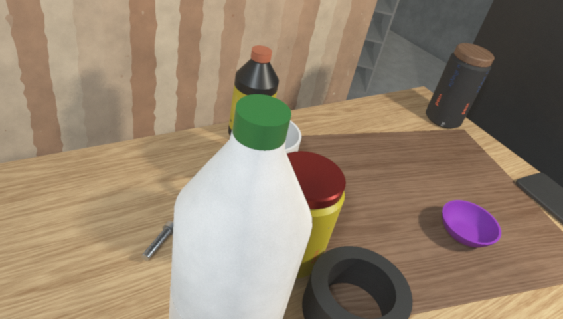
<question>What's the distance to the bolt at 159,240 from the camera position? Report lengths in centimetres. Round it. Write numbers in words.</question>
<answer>Fifty-three centimetres.</answer>
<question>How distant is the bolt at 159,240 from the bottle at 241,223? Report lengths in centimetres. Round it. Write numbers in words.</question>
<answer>Thirty-one centimetres.</answer>
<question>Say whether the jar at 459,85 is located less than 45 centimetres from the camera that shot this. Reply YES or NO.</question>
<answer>NO.</answer>
